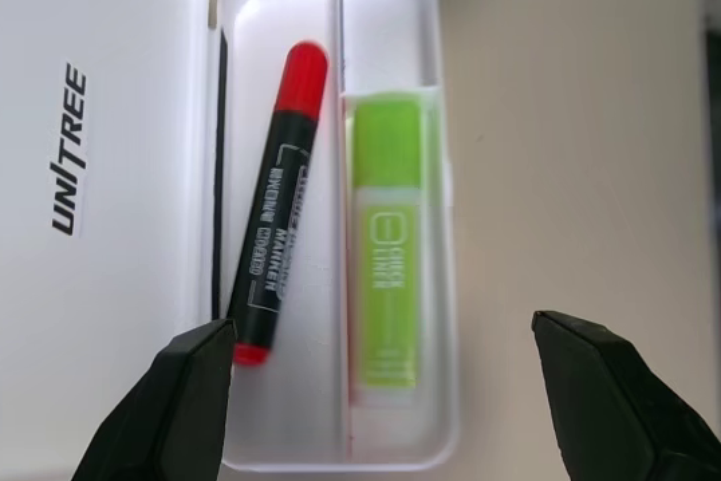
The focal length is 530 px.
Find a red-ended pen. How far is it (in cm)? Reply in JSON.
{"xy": [279, 196], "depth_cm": 18.7}
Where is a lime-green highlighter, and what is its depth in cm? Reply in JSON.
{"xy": [386, 126], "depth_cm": 19.6}
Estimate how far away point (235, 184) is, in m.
0.196
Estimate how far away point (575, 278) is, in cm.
19.2
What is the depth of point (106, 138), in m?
0.167
